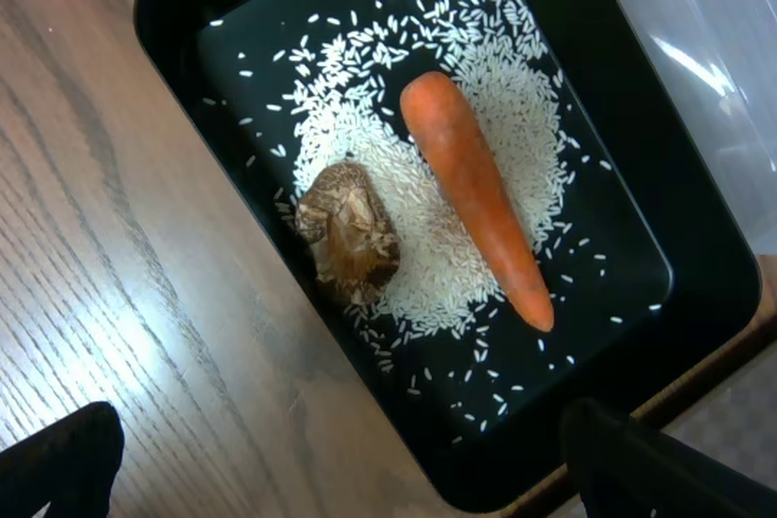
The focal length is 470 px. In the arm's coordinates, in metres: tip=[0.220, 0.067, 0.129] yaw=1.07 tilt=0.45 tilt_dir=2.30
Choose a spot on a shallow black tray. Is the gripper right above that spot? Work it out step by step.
Shallow black tray: at (692, 274)
Where the gripper would land: (297, 316)
Error right in the picture ≈ 0.210 m
Error up in the picture ≈ 0.022 m
Picture right, in the arm's axes = (cos(yaw), sin(yaw)) = (cos(1.07), sin(1.07)) = (0.480, 0.877)
Picture up, in the arm's axes = (-sin(yaw), cos(yaw)) = (-0.877, 0.480)
Move = error right · picture right + error up · picture up = 0.210 · (0.480, 0.877) + 0.022 · (-0.877, 0.480) = (0.082, 0.195) m
New position = tip + move = (0.220, 0.067) + (0.082, 0.195) = (0.302, 0.262) m
Length of the move = √(0.082² + 0.195²) = 0.212 m
Lined up (within 0.02 m)? 0.212 ≥ 0.02, so no
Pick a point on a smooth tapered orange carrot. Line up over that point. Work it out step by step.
Smooth tapered orange carrot: at (476, 194)
Where the gripper would land: (297, 316)
Error right in the picture ≈ 0.081 m
Error up in the picture ≈ 0.059 m
Picture right, in the arm's axes = (cos(yaw), sin(yaw)) = (cos(1.07), sin(1.07)) = (0.480, 0.877)
Picture up, in the arm's axes = (-sin(yaw), cos(yaw)) = (-0.877, 0.480)
Move = error right · picture right + error up · picture up = 0.081 · (0.480, 0.877) + 0.059 · (-0.877, 0.480) = (-0.013, 0.099) m
New position = tip + move = (0.220, 0.067) + (-0.013, 0.099) = (0.207, 0.166) m
Length of the move = √((-0.013)² + 0.099²) = 0.100 m
Already lined up (within 0.02 m)? 0.100 ≥ 0.02, so no
